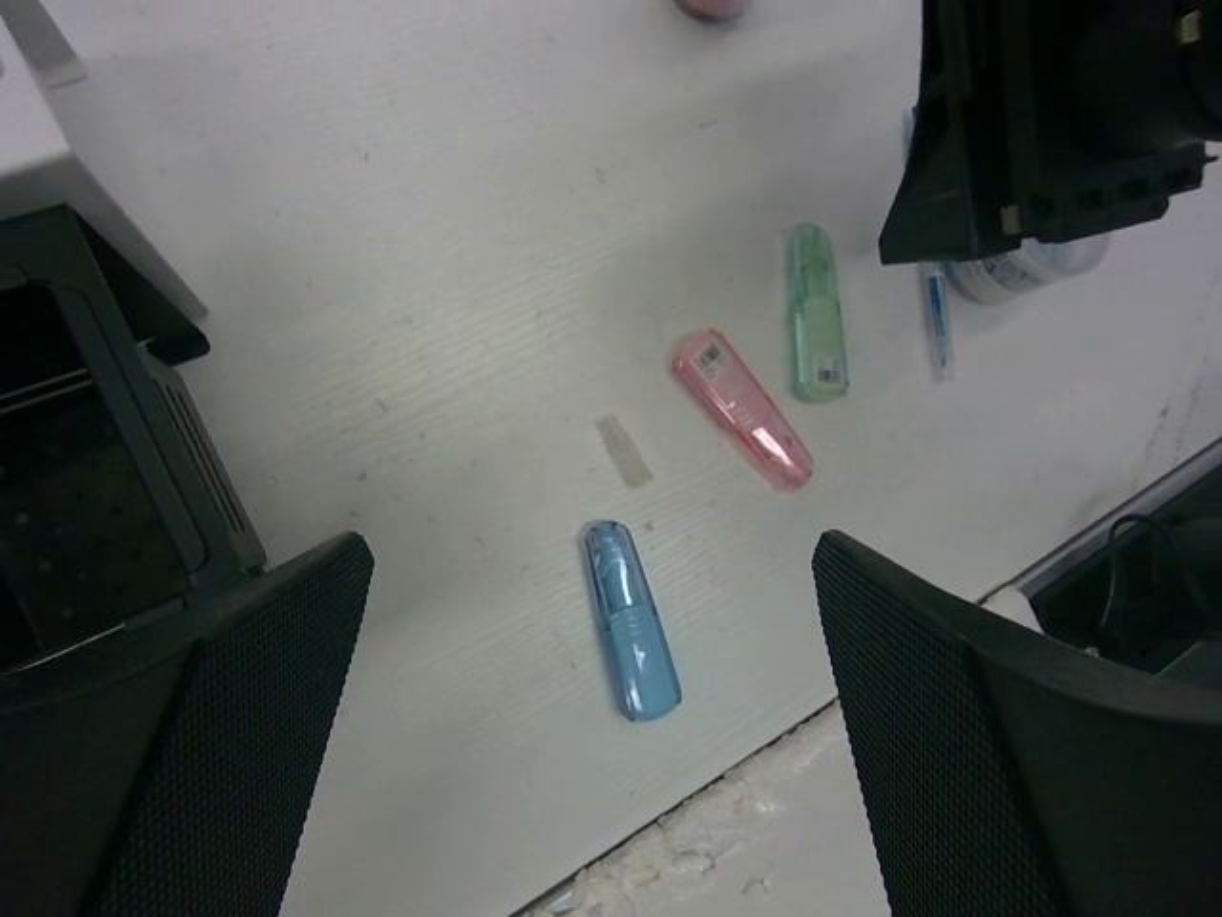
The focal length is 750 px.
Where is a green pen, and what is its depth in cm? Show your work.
Location: (816, 329)
Endpoints: (811, 223), (821, 399)
Apparent size = √((821 - 811)² + (399 - 223)²) = 176 px
Real size ≈ 8.5 cm
Depth = focal length · real size / apparent size = 750 · 8.5 / 176 = 36.2 cm
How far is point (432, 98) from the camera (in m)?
0.32
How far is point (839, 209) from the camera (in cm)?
37.4
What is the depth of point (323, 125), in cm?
30.7
